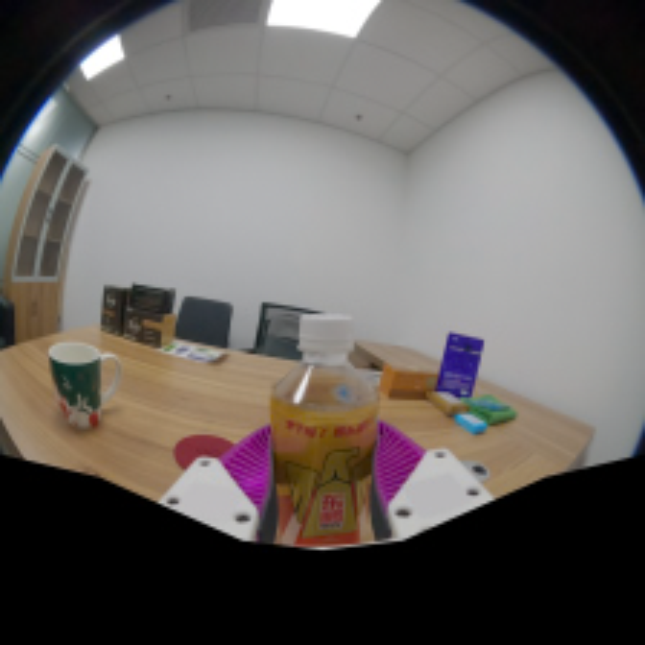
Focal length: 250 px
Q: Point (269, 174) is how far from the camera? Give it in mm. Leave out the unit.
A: 1696
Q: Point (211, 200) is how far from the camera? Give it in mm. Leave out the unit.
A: 1603
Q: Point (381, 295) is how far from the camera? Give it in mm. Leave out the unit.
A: 2015
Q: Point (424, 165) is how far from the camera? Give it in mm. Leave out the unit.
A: 1700
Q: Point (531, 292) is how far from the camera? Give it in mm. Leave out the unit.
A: 801
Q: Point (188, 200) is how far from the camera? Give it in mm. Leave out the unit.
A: 1553
